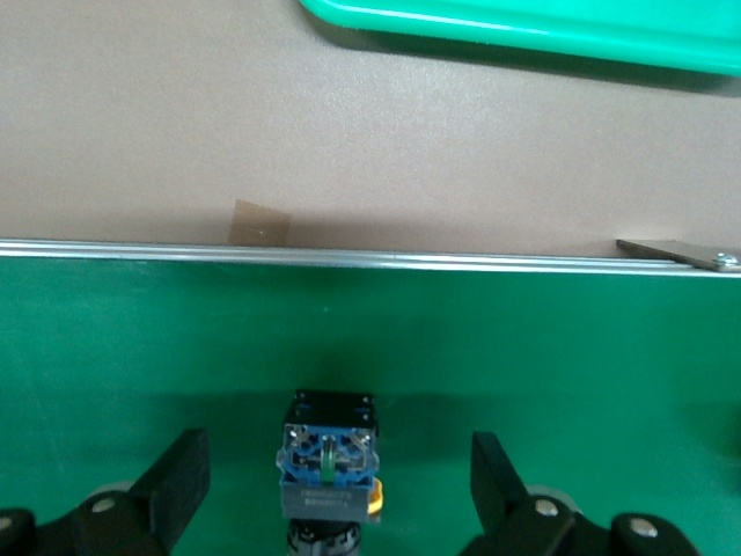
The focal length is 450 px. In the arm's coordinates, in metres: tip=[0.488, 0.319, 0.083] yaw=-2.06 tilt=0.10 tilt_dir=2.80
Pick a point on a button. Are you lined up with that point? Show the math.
Button: pixel (328, 463)
Going straight down, the gripper lands at: (344, 443)
Error right in the picture ≈ -0.005 m
Error up in the picture ≈ 0.002 m
Picture right, in the arm's axes = (cos(yaw), sin(yaw)) = (cos(-2.06), sin(-2.06)) = (-0.470, -0.883)
Picture up, in the arm's axes = (-sin(yaw), cos(yaw)) = (0.883, -0.470)
Move = error right × picture right + error up × picture up = -0.005 × (-0.470, -0.883) + 0.002 × (0.883, -0.470) = (0.004, 0.003) m
Goal = tip + move = (0.488, 0.319) + (0.004, 0.003) = (0.492, 0.322) m
Length of the move = √(0.004² + 0.003²) = 0.005 m
Lined up (within 0.02 m)? 0.005 < 0.02, so yes
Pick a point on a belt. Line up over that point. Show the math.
Belt: pixel (521, 349)
Going straight down, the gripper lands at: (344, 443)
Error right in the picture ≈ 0.069 m
Error up in the picture ≈ 0.029 m
Picture right, in the arm's axes = (cos(yaw), sin(yaw)) = (cos(-2.06), sin(-2.06)) = (-0.470, -0.883)
Picture up, in the arm's axes = (-sin(yaw), cos(yaw)) = (0.883, -0.470)
Move = error right × picture right + error up × picture up = 0.069 × (-0.470, -0.883) + 0.029 × (0.883, -0.470) = (-0.007, -0.075) m
Goal = tip + move = (0.488, 0.319) + (-0.007, -0.075) = (0.481, 0.244) m
Length of the move = √((-0.007)² + (-0.075)²) = 0.075 m
Already lined up (within 0.02 m)? 0.075 ≥ 0.02, so no
